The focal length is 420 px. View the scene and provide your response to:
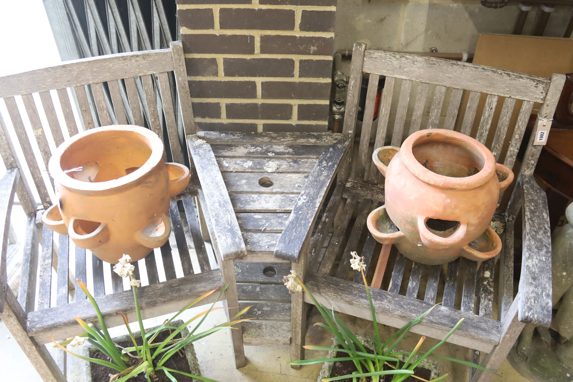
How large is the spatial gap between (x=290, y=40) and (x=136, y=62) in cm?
59

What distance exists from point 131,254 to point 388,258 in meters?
1.17

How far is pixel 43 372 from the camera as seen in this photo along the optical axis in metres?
1.44

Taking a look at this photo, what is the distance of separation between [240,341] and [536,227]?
1.14m

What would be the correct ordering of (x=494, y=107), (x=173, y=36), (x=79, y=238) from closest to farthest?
(x=79, y=238) < (x=494, y=107) < (x=173, y=36)

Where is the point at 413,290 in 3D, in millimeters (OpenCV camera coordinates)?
(457, 357, 1521)

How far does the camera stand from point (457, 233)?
1.31 m

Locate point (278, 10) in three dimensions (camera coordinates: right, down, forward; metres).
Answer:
(-0.03, -0.66, 1.54)

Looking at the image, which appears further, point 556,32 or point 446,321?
point 556,32

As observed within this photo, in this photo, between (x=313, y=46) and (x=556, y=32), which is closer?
(x=313, y=46)

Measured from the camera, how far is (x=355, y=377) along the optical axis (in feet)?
4.46

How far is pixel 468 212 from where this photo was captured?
1.32 metres

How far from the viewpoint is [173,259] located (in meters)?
2.26

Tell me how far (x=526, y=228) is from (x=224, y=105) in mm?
1215

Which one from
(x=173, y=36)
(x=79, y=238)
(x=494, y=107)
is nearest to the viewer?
(x=79, y=238)

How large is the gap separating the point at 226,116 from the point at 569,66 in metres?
1.59

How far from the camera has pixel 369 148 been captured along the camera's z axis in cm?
239

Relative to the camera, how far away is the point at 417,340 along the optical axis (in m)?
1.93

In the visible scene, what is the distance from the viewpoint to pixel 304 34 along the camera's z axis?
1590 mm

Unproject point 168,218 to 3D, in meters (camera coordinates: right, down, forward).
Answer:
(-0.44, 0.10, 1.58)

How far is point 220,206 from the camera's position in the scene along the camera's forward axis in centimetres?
141

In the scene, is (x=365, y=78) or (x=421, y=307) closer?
(x=421, y=307)

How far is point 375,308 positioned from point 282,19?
1.08 metres
